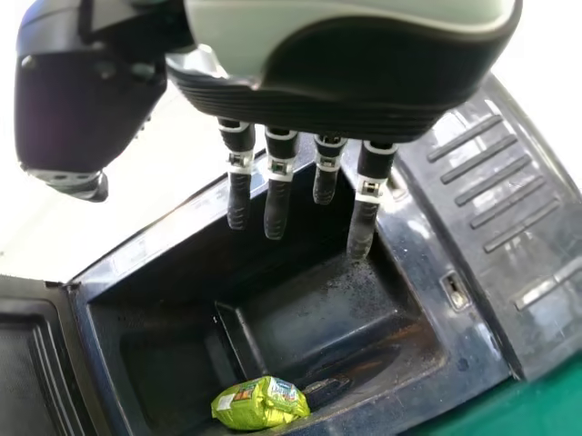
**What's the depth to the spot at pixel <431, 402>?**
Depth: 211 mm.

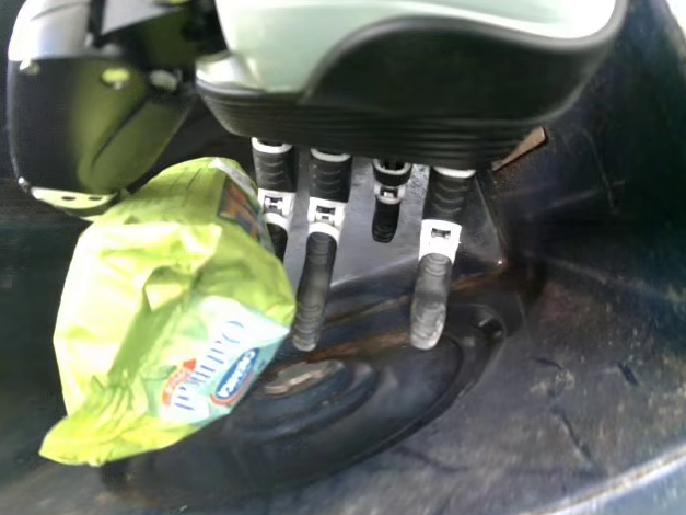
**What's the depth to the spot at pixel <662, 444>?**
Depth: 63 mm.

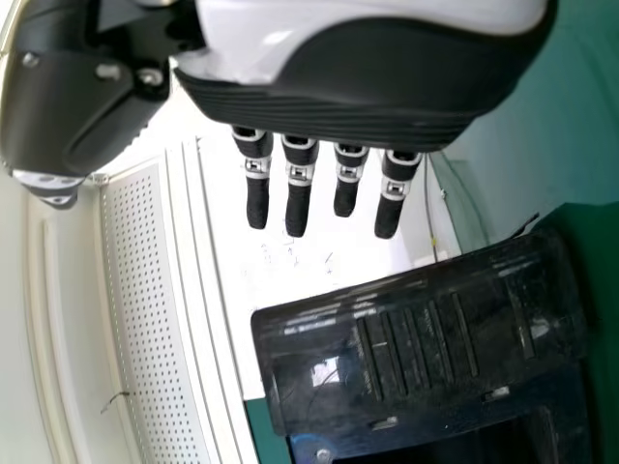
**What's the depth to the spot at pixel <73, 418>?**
Depth: 654 mm.

